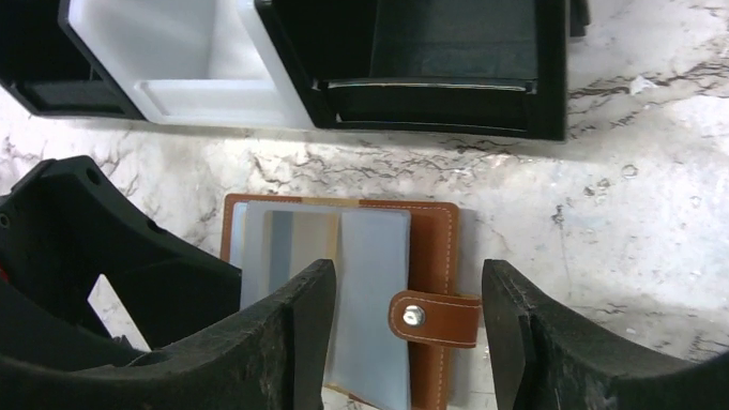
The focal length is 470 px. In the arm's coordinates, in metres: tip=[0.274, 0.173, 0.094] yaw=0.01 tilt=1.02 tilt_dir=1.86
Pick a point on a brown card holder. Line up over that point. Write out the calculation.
Brown card holder: at (447, 331)
Where the gripper would land: (483, 262)
Offset right in the image ≈ -0.005 m
Offset up in the image ≈ -0.028 m
Image right, in the arm's axes = (cos(yaw), sin(yaw)) = (cos(0.01), sin(0.01)) = (1.000, 0.010)
Image up, in the arm's axes = (-sin(yaw), cos(yaw)) = (-0.010, 1.000)
Move = offset right · image right + offset up · image up = -0.005 · (1.000, 0.010) + (-0.028) · (-0.010, 1.000) = (-0.005, -0.028) m
New position = tip + move = (0.274, 0.173) + (-0.005, -0.028) = (0.269, 0.145) m
Distance to move = √((-0.005)² + (-0.028)²) = 0.028 m
Lined up before the move (within 0.02 m)? 0.028 ≥ 0.02, so no
